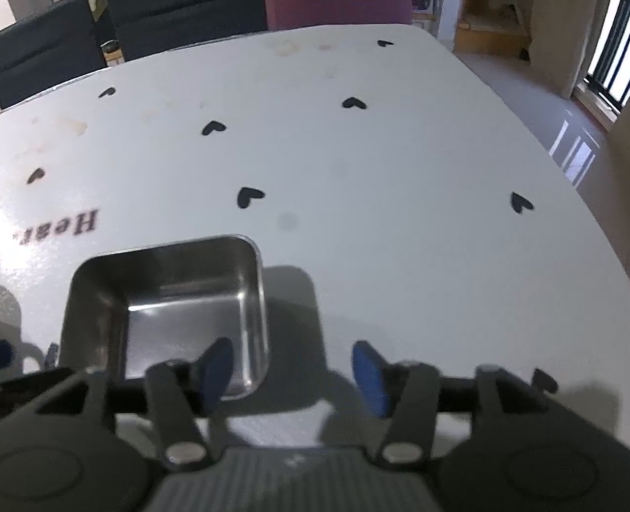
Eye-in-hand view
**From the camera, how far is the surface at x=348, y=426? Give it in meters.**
about 0.210 m

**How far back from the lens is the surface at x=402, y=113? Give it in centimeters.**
about 38.3 cm

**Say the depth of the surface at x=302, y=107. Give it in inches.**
about 15.2 in

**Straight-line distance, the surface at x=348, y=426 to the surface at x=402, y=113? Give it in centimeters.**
about 32.6 cm

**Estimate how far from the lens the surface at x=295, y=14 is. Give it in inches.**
about 59.2 in

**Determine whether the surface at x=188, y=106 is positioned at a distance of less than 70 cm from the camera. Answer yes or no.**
yes

